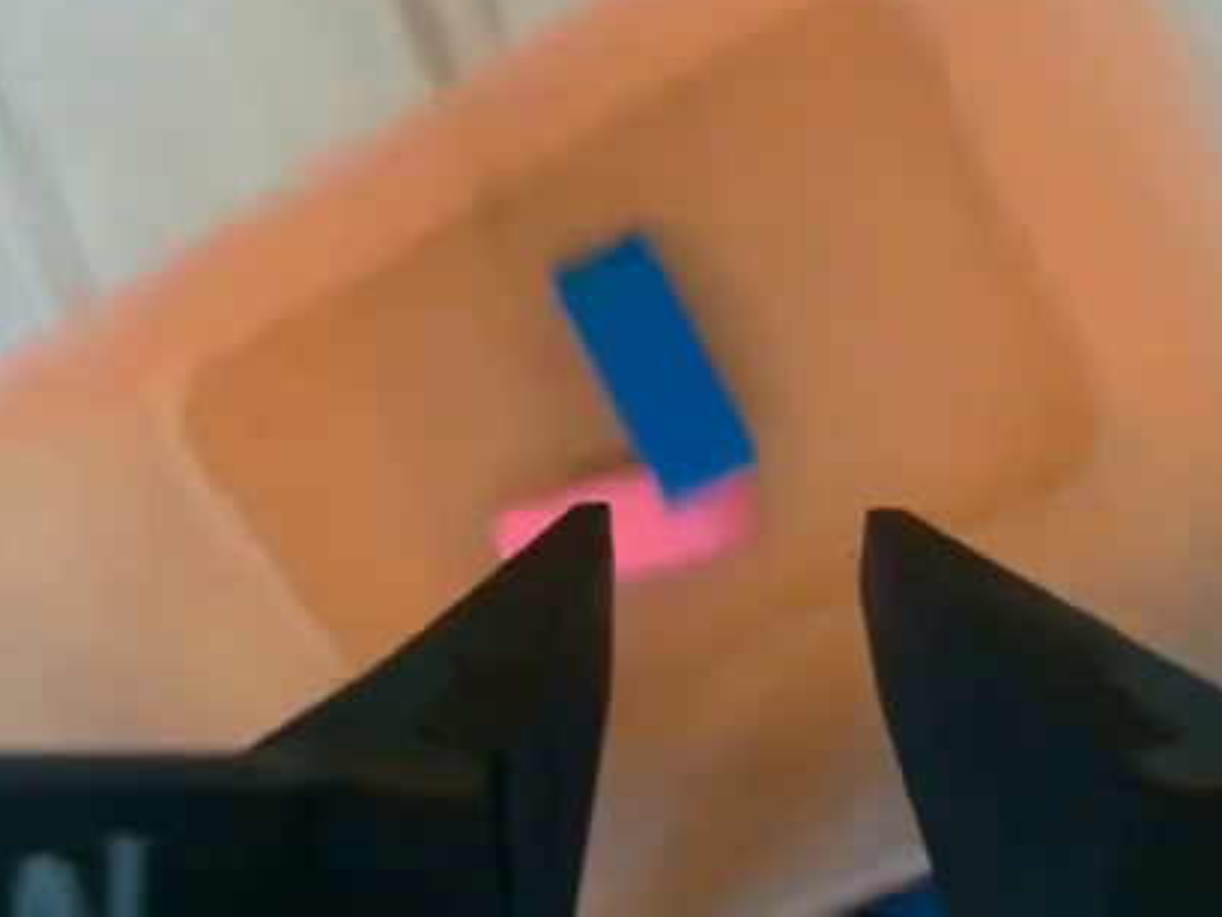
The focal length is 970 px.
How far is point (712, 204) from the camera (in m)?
0.179
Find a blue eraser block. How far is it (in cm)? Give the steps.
Pixel: (658, 377)
Edges: (597, 251), (712, 481)
Apparent span = sqrt((712 - 597)^2 + (481 - 251)^2) = 257 px
Physical span ≈ 4.8 cm
Depth = focal length * physical span / apparent span = 970 * 4.8 / 257 = 18.1 cm
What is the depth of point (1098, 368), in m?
0.182
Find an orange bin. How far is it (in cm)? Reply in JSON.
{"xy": [864, 100], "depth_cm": 17.2}
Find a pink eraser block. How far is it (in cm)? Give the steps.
Pixel: (667, 533)
Edges: (616, 474), (636, 574)
Apparent span = sqrt((636 - 616)^2 + (574 - 474)^2) = 102 px
Physical span ≈ 2.2 cm
Depth = focal length * physical span / apparent span = 970 * 2.2 / 102 = 20.9 cm
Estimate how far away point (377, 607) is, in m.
0.207
